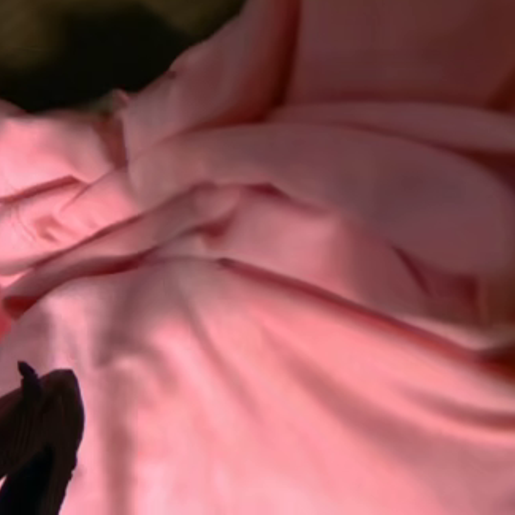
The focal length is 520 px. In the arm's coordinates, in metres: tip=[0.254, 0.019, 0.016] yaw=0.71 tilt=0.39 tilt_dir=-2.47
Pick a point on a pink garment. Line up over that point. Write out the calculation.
Pink garment: at (357, 263)
Spot straight below the gripper: (352, 386)
Error right in the image ~ -0.001 m
Error up in the image ~ 0.027 m
Image right, in the arm's axes = (cos(yaw), sin(yaw)) = (cos(0.71), sin(0.71)) = (0.758, 0.652)
Image up, in the arm's axes = (-sin(yaw), cos(yaw)) = (-0.652, 0.758)
Move = error right * image right + error up * image up = -0.001 * (0.758, 0.652) + 0.027 * (-0.652, 0.758) = (-0.018, 0.020) m
New position = tip + move = (0.254, 0.019) + (-0.018, 0.020) = (0.236, 0.039) m
Distance to move = sqrt((-0.018)**2 + 0.020**2) = 0.027 m
Lined up to begin with (within 0.02 m)? 0.027 >= 0.02, so no
